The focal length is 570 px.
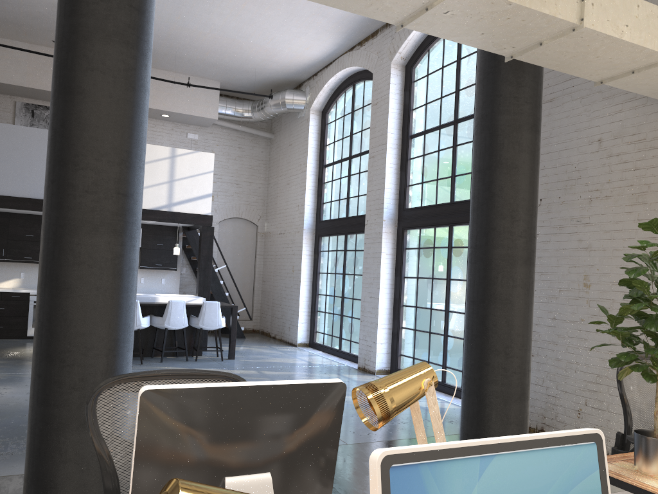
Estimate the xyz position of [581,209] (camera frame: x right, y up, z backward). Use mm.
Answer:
(2381, 438, -5378)

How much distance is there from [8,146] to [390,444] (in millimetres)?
7376

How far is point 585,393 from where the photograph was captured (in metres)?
5.21

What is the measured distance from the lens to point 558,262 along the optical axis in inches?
220

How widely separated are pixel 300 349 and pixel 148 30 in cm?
822

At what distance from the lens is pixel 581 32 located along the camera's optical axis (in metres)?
3.44

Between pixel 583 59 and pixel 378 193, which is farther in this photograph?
pixel 378 193

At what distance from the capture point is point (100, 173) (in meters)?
3.08

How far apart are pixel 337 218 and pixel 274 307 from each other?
2.95 metres

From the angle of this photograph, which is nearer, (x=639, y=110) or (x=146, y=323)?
(x=639, y=110)

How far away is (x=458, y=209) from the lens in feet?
24.4

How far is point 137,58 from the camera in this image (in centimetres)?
322

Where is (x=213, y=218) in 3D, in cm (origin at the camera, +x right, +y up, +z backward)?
(-260, 84, -1287)

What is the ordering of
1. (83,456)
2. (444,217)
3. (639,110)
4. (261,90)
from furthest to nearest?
(261,90), (444,217), (639,110), (83,456)

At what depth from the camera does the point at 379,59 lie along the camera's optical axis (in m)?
9.02

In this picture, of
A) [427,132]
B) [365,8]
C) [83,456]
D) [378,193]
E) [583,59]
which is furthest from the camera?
[378,193]

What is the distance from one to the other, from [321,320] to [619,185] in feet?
22.5

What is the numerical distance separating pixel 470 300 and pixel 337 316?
601 centimetres

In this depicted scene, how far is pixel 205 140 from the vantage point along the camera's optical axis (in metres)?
12.8

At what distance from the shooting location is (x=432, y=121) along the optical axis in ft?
26.8

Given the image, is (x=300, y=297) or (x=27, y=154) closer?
(x=27, y=154)

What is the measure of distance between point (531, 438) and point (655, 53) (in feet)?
11.9

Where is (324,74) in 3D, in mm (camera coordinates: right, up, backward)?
(-92, 3466, -10891)
